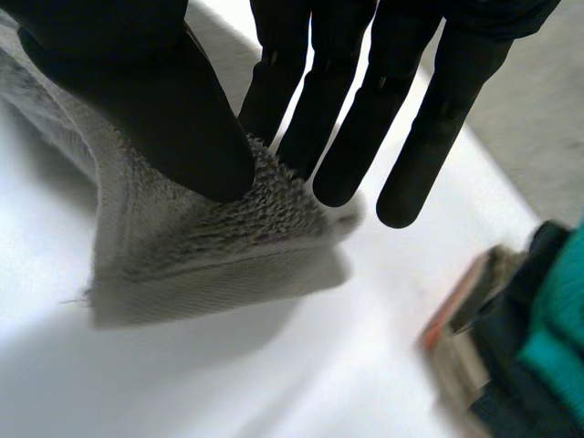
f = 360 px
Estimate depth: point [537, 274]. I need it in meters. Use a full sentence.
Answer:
Looking through the camera, point [537, 274] is about 0.282 meters away.
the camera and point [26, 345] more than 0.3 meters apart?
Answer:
no
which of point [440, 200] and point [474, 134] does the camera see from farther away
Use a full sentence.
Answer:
Of the pair point [440, 200] and point [474, 134], the one farther out is point [474, 134].
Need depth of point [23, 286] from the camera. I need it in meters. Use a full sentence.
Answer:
Measured from the camera, point [23, 286] is 0.186 meters away.
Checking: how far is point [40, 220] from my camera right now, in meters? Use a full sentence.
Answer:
The estimated depth of point [40, 220] from the camera is 0.204 meters.
